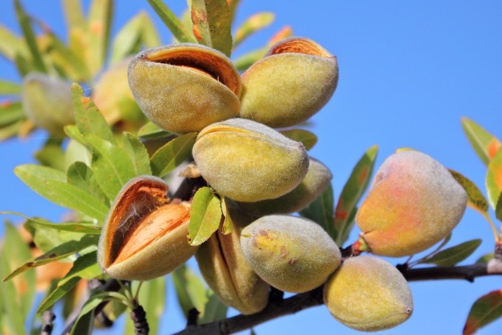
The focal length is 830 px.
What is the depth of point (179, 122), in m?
0.281
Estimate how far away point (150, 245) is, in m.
0.264
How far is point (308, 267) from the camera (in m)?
0.267
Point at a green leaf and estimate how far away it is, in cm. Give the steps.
Position in the image: (353, 191)
Edge pixels: (335, 241), (375, 145)
Size in pixels = √((375 - 335)² + (241 - 145)²) = 104 px
Actual size ≈ 4.3 cm
Distance = focal length · actual size / size in pixels = 830 · 4.3 / 104 = 34.3 cm
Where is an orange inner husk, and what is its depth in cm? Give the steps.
Position in the image: (153, 228)
Edge pixels: (114, 260), (184, 206)
Size in pixels = √((184 - 114)² + (260 - 206)²) = 88 px
Actual size ≈ 2.9 cm
Distance = focal length · actual size / size in pixels = 830 · 2.9 / 88 = 27.4 cm
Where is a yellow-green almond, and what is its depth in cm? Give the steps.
Position in the image: (249, 159)
Edge pixels: (193, 147), (305, 173)
Size in pixels = √((305 - 193)² + (173 - 147)²) = 115 px
Actual size ≈ 3.7 cm
Distance = focal length · actual size / size in pixels = 830 · 3.7 / 115 = 26.7 cm
